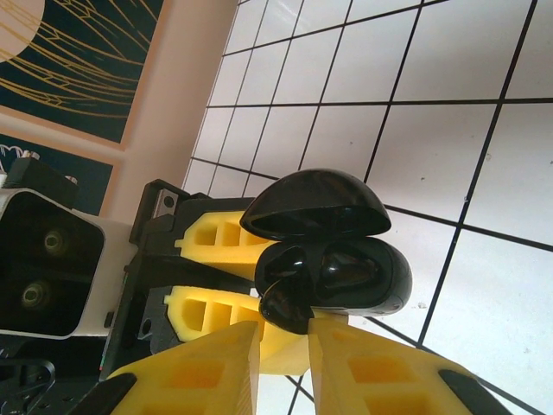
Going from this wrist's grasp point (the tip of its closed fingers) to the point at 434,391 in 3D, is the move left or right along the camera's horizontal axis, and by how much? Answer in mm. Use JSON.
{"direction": "right", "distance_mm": 24}

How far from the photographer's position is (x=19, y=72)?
20.99 inches

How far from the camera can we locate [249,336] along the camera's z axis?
78 millimetres

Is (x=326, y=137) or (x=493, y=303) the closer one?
(x=493, y=303)

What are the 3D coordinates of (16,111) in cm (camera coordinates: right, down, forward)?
(-41.6, -15.9, 54.2)

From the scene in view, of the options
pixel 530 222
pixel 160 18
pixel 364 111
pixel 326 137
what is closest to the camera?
pixel 530 222

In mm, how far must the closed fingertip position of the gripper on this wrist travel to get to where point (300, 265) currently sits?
23

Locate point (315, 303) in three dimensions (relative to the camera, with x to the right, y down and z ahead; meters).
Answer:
(0.012, 0.028, 0.104)

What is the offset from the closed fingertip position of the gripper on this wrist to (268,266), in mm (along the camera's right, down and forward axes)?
(-5, -16, 18)

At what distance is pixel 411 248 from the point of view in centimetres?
28.9

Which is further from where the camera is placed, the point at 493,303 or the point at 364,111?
the point at 364,111

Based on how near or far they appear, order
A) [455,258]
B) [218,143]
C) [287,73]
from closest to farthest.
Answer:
[455,258]
[287,73]
[218,143]

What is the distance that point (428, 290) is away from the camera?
27.2 cm

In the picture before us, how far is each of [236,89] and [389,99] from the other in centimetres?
31.3

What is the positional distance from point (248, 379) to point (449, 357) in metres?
0.24

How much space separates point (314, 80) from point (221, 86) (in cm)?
24.8

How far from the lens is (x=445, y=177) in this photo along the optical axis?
0.28 metres

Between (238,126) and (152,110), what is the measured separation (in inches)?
8.84

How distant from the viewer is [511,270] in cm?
23.3

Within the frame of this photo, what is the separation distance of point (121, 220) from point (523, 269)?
65.0 cm

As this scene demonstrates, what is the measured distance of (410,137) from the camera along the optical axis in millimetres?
312

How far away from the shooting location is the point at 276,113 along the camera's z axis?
475mm

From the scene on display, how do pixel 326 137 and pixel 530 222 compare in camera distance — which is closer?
pixel 530 222

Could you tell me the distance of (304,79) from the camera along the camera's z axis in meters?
0.44

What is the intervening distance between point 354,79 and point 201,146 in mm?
336

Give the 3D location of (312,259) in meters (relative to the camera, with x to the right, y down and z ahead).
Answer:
(0.011, 0.015, 0.106)

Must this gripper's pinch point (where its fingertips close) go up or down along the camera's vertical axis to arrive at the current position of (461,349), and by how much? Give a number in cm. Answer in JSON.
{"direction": "down", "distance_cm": 6.6}
